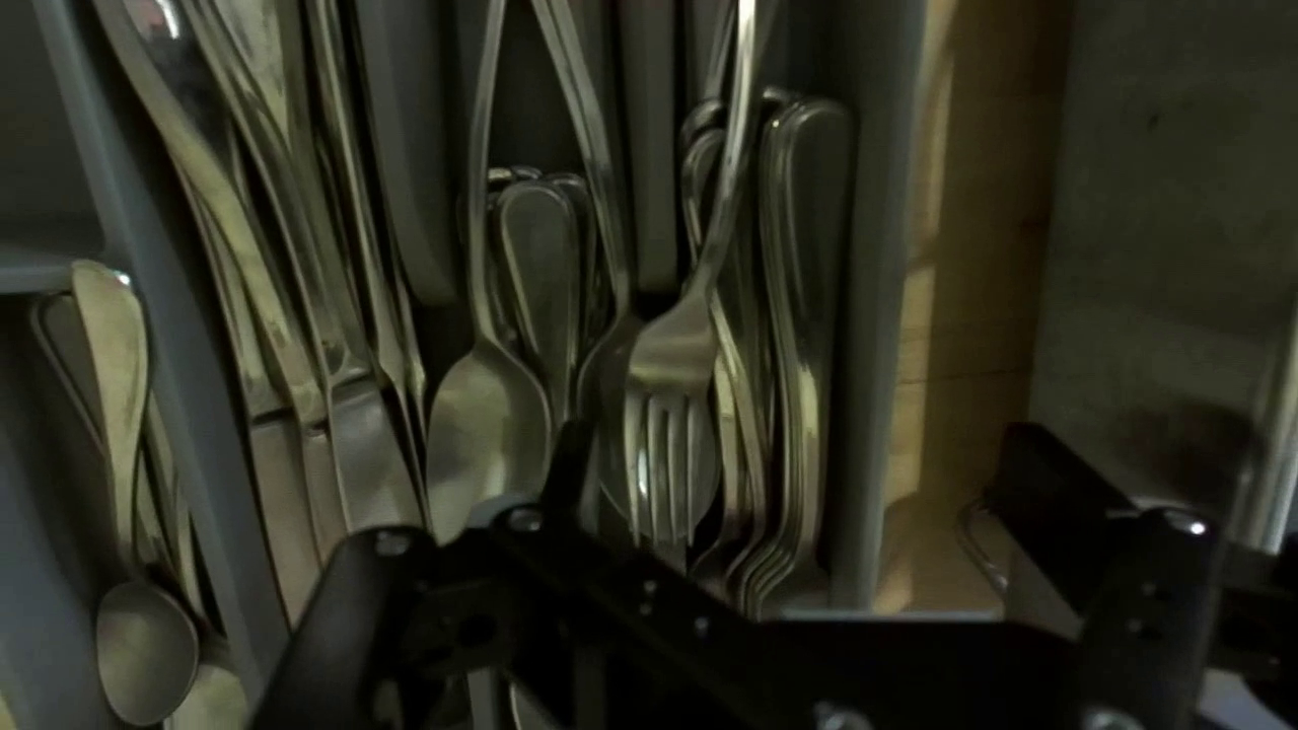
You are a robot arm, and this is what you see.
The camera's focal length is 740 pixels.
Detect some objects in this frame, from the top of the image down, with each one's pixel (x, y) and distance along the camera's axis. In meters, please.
1. gray cutlery tray: [84, 172], 0.197 m
2. silver spoon: [539, 228], 0.201 m
3. silver spoon: [55, 318], 0.202 m
4. silver fork: [671, 361], 0.208 m
5. silver spoon: [600, 383], 0.212 m
6. silver spoon: [490, 431], 0.207 m
7. silver spoon: [147, 643], 0.228 m

